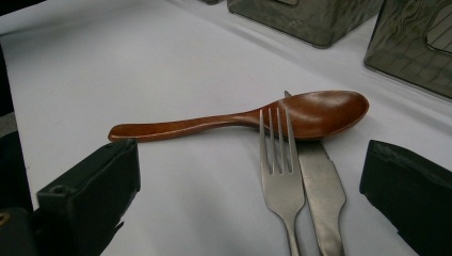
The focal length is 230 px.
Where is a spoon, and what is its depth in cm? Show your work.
Pixel: (299, 113)
Opposite edges: (111, 140), (367, 108)
Span in the image = √((367 - 111)² + (140 - 108)²) = 258 px
Physical span ≈ 18.0 cm
Depth = focal length · physical span / span in the image = 230 · 18.0 / 258 = 16.0 cm
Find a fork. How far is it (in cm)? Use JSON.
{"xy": [277, 172], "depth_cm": 14.3}
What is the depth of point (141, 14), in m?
0.338
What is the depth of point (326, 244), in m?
0.114
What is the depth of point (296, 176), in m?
0.139
